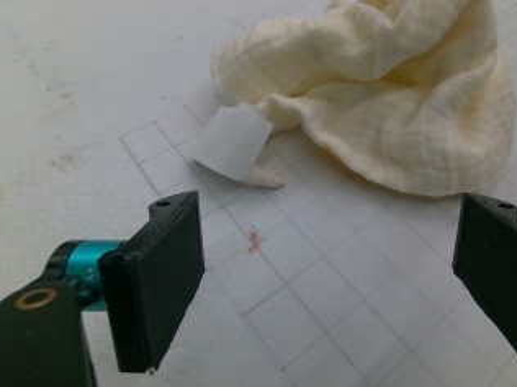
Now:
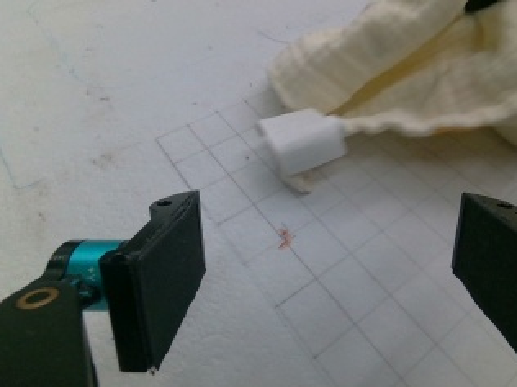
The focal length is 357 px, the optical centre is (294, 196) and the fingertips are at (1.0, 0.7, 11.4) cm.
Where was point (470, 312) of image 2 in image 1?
[448, 316]
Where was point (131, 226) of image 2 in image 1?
[92, 232]
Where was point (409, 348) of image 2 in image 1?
[383, 356]
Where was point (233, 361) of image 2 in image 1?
[195, 377]
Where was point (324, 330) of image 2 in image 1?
[294, 340]
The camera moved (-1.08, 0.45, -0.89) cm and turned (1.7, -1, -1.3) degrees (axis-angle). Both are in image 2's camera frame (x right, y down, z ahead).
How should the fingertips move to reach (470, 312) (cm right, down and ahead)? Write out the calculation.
Match in image 1: (448, 316)
Lens distortion: small
Corrected for the turn = (448, 316) rotated by (-1.7, 1, 1.3) degrees = (454, 333)
Parallax in y = 333 − 312 = 21 px
Pixels from centre = 333 − 196 = 137 px
Depth = (focal length × move down − pixels from centre × move ahead) / parallax = (357 × 0.45 − 137 × (-0.89)) / 21 = (160.65 − (-121.93)) / 21 = 282.58 / 21 = 13.5 cm
Right of the camera = (x − centre x) × depth / focal length = (470 − 294) × 13.5 / 357 = 6.7 cm
Down from the camera = (y − centre y) × depth / focal length = (312 − 196) × 13.5 / 357 = 4.4 cm
From the fingertips = (right, down, depth) − fingertips = (6.7, 4.4, 13.5) − (1.0, 0.7, 11.4) = (5.7, 3.7, 2.1) cm
Is that point where the fingertips would close? no
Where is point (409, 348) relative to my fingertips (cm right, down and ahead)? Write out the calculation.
Match in image 1: (383, 356)
Lens distortion: small
Corrected for the turn = (383, 356) rotated by (-1.7, 1, 1.3) degrees = (387, 372)
Parallax in y = 372 − 348 = 24 px
Pixels from centre = 372 − 196 = 176 px
Depth = (focal length × move down − pixels from centre × move ahead) / parallax = (357 × 0.45 − 176 × (-0.89)) / 24 = (160.65 − (-156.64)) / 24 = 317.29 / 24 = 13.2 cm
Right of the camera = (x − centre x) × depth / focal length = (409 − 294) × 13.2 / 357 = 4.3 cm
Down from the camera = (y − centre y) × depth / focal length = (348 − 196) × 13.2 / 357 = 5.6 cm
From the fingertips = (right, down, depth) − fingertips = (4.3, 5.6, 13.2) − (1.0, 0.7, 11.4) = (3.3, 4.9, 1.8) cm
Is that point where the fingertips would close? no
